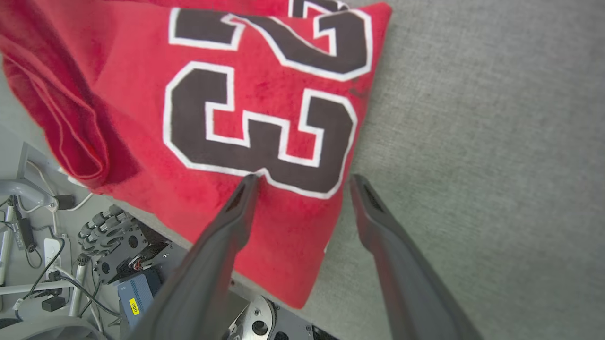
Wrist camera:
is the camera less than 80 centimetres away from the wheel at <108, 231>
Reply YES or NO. YES.
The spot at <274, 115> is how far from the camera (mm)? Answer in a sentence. The depth of the spot at <274, 115> is 98 millimetres.
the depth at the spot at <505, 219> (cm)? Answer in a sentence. Measured from the camera, the spot at <505, 219> is 10.7 centimetres away.
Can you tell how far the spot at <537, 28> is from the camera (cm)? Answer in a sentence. From the lens, the spot at <537, 28> is about 9.7 centimetres away.
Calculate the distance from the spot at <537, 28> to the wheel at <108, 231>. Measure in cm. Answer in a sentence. In the real scene, the spot at <537, 28> and the wheel at <108, 231> are separated by 59.5 centimetres, point to point.
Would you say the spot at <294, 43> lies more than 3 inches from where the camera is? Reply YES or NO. YES.
